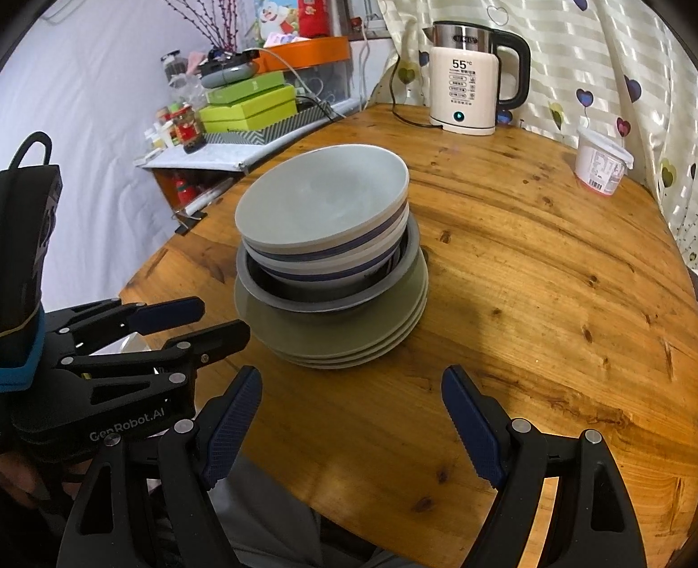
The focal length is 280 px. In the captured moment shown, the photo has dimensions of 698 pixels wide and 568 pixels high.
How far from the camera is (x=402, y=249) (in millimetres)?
173

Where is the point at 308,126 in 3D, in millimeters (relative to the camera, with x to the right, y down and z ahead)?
(-98, -379, 582)

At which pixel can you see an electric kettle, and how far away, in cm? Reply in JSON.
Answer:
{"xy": [467, 92], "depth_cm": 38.6}

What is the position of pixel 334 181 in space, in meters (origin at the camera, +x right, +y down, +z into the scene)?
(-0.011, -0.073, 0.188)

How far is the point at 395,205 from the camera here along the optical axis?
5.38 inches

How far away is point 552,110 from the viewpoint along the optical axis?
42.2 centimetres

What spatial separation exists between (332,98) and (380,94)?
16.7cm

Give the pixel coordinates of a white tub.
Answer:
(602,164)

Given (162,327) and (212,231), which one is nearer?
(162,327)

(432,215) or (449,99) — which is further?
(449,99)

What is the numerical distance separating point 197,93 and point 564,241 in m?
0.970

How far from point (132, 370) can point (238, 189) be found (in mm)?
368

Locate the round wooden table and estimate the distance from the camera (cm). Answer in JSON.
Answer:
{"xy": [530, 281], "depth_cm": 21.5}

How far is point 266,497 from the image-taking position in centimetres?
22.9

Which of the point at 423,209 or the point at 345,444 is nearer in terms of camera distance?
the point at 345,444

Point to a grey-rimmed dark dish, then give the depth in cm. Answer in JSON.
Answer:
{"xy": [256, 281], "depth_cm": 17.2}

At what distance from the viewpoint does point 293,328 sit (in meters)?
0.178

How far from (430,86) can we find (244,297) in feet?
1.746

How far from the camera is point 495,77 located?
1.167 ft

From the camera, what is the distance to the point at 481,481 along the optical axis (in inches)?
4.90

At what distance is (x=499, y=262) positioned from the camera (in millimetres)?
235
